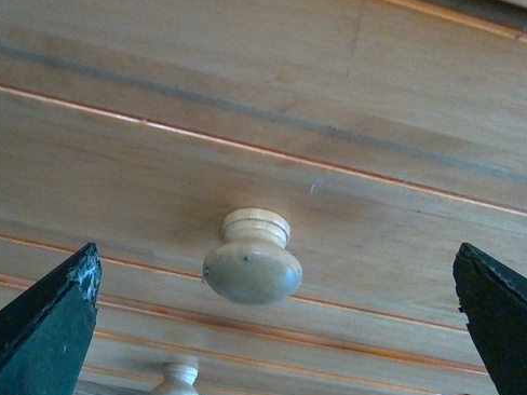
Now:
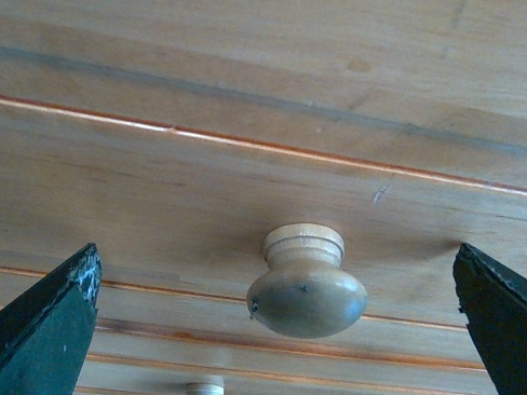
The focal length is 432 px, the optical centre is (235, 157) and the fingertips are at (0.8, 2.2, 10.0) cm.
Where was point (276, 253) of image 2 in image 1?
[231, 232]
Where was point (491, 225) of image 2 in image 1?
[412, 219]
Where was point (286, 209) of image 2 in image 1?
[240, 195]
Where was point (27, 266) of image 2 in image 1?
[24, 235]
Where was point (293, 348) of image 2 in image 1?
[259, 330]
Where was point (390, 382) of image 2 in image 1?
[349, 373]
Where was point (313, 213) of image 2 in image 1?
[262, 199]
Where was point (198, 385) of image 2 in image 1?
[174, 365]
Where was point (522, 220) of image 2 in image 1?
[436, 216]
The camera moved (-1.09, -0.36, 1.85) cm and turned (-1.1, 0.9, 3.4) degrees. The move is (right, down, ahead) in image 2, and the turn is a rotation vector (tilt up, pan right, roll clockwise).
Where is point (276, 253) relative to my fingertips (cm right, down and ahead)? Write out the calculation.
In image 1: (231, 232)
Lens distortion: small
Corrected for the turn = (231, 232) rotated by (1.1, -0.9, -3.4) degrees = (228, 224)
Parallax in x = 228 - 276 = -48 px
Pixels from centre = 228 - 235 = -7 px
Depth = (focal length * move right - pixels from centre * move ahead) / parallax = (432 * (-1.09) - (-7) * 1.85) / (-48) = (-470.88 - (-12.95)) / (-48) = -457.93 / (-48) = 9.5 cm
Right of the camera = (x - centre x) * depth / focal length = (276 - 235) * 9.5 / 432 = 0.9 cm
Down from the camera = (y - centre y) * depth / focal length = (253 - 157) * 9.5 / 432 = 2.1 cm
From the fingertips = (right, down, depth) - fingertips = (0.9, 2.1, 9.5) - (0.8, 2.2, 10.0) = (0.1, -0.1, -0.5) cm
Between the fingers? yes
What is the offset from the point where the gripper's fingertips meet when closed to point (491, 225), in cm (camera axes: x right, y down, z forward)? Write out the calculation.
In image 1: (412, 219)
Lens distortion: small
Corrected for the turn = (412, 219) rotated by (1.1, -0.9, -3.4) degrees = (407, 200)
Parallax in x = 407 - 491 = -84 px
Pixels from centre = 407 - 235 = 172 px
Depth = (focal length * move right - pixels from centre * move ahead) / parallax = (432 * (-1.09) - 172 * 1.85) / (-84) = (-470.88 - 318.2) / (-84) = -789.08 / (-84) = 9.4 cm
Right of the camera = (x - centre x) * depth / focal length = (491 - 235) * 9.4 / 432 = 5.6 cm
Down from the camera = (y - centre y) * depth / focal length = (225 - 157) * 9.4 / 432 = 1.5 cm
From the fingertips = (right, down, depth) - fingertips = (5.6, 1.5, 9.4) - (0.8, 2.2, 10.0) = (4.8, -0.7, -0.6) cm
Between the fingers? maybe
